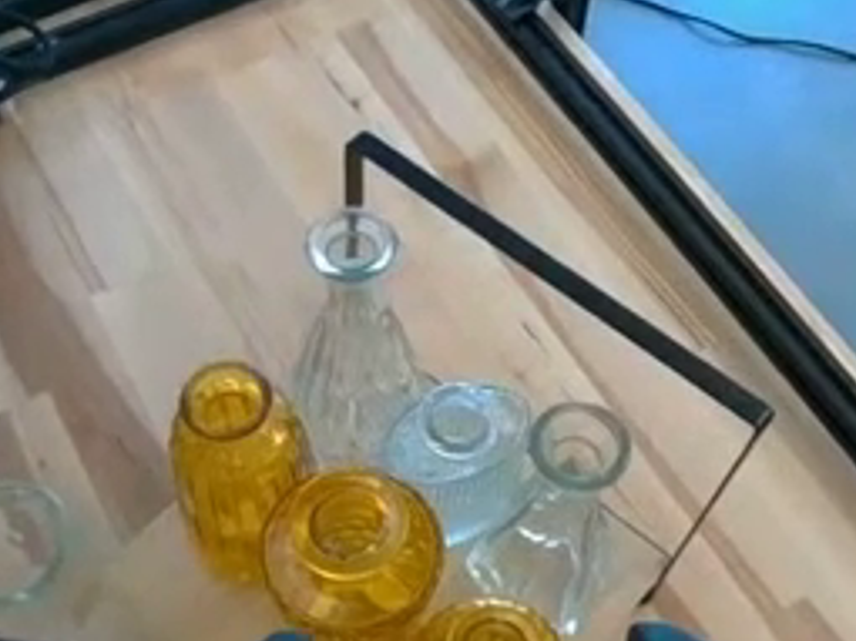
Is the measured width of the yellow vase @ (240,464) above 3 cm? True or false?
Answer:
true
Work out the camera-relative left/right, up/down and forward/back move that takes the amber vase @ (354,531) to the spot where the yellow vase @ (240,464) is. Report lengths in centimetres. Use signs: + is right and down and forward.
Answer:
(-4.5, -2.6, 1.3)
